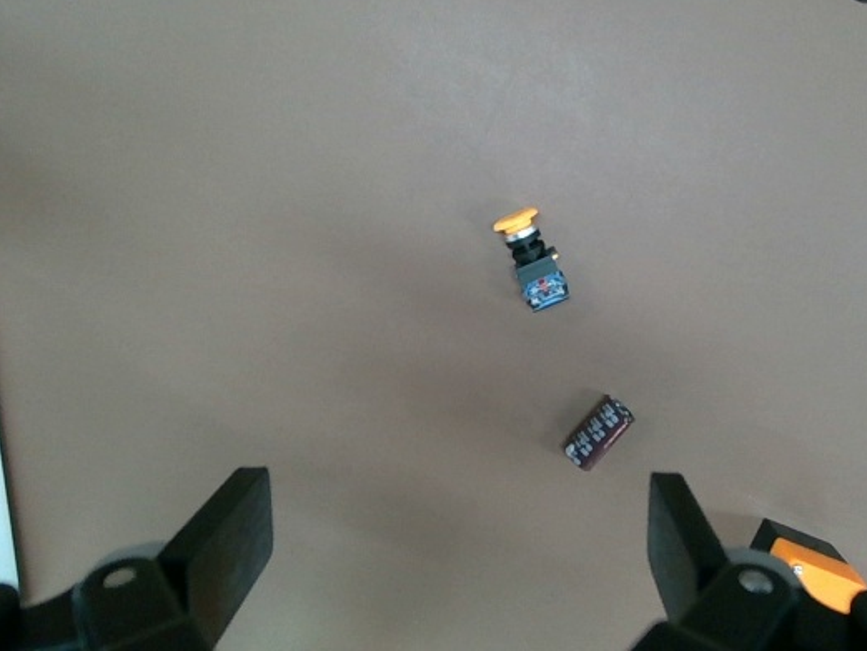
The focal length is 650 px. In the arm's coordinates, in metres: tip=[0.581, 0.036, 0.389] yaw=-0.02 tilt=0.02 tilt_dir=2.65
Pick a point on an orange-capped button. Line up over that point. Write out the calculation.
Orange-capped button: pixel (533, 262)
Spot straight below the gripper: (500, 275)
Offset right in the picture ~ 0.027 m
Offset up in the picture ~ 0.015 m
Picture right, in the arm's axes = (cos(yaw), sin(yaw)) = (cos(-0.02), sin(-0.02)) = (1.000, -0.020)
Picture up, in the arm's axes = (-sin(yaw), cos(yaw)) = (0.020, 1.000)
Move = offset right * picture right + offset up * picture up = 0.027 * (1.000, -0.020) + 0.015 * (0.020, 1.000) = (0.027, 0.014) m
New position = tip + move = (0.581, 0.036) + (0.027, 0.014) = (0.608, 0.050) m
Length of the move = sqrt(0.027**2 + 0.014**2) = 0.030 m
Lined up before the move (within 0.02 m)? 0.030 >= 0.02, so no
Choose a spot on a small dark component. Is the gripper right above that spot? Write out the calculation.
Small dark component: pixel (599, 430)
Spot straight below the gripper: (500, 275)
Offset right in the picture ~ 0.083 m
Offset up in the picture ~ -0.129 m
Picture right, in the arm's axes = (cos(yaw), sin(yaw)) = (cos(-0.02), sin(-0.02)) = (1.000, -0.020)
Picture up, in the arm's axes = (-sin(yaw), cos(yaw)) = (0.020, 1.000)
Move = offset right * picture right + offset up * picture up = 0.083 * (1.000, -0.020) + (-0.129) * (0.020, 1.000) = (0.080, -0.131) m
New position = tip + move = (0.581, 0.036) + (0.080, -0.131) = (0.661, -0.095) m
Length of the move = sqrt(0.080**2 + (-0.131)**2) = 0.153 m
Lined up (within 0.02 m)? 0.153 >= 0.02, so no
